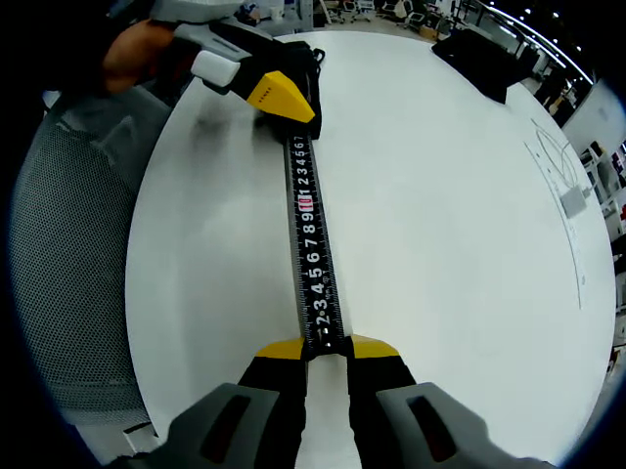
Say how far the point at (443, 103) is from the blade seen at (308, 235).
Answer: 0.273 m
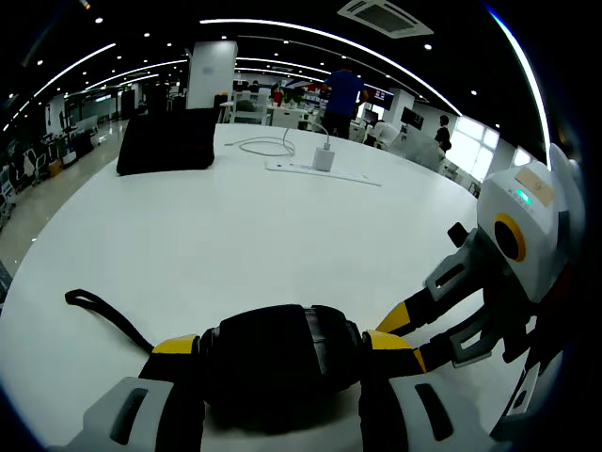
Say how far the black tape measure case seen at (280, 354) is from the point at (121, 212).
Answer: 0.312 m
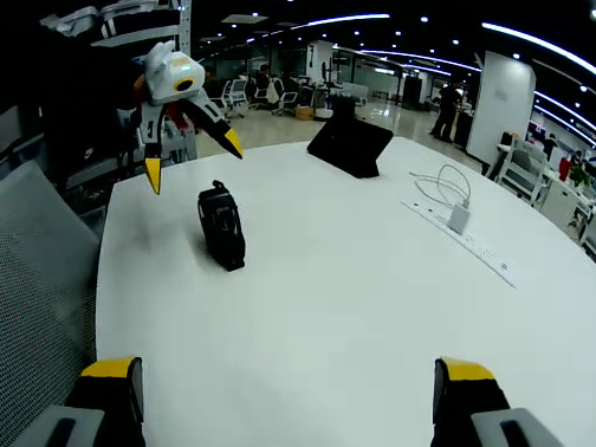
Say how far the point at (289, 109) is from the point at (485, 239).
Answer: 5.371 m
